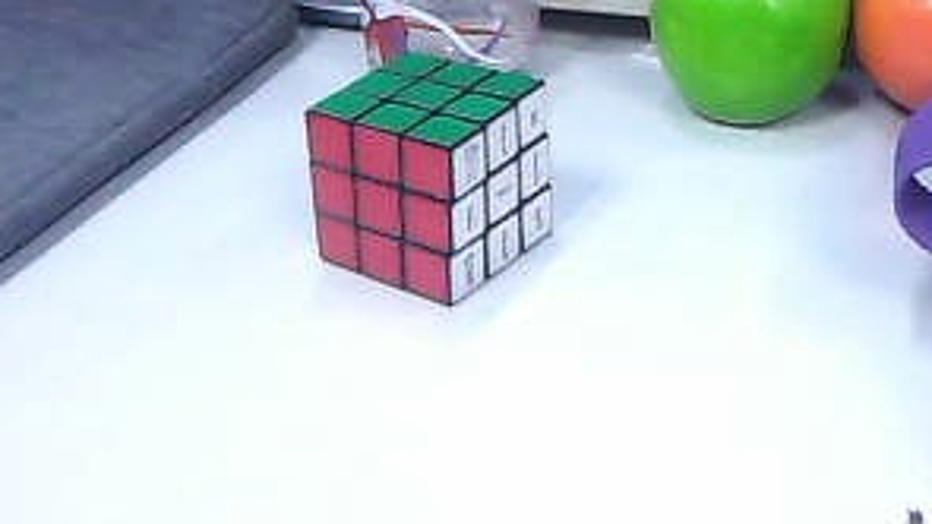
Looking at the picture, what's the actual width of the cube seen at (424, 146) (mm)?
About 76 mm.

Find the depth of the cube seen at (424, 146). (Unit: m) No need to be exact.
Roughly 0.43 m.

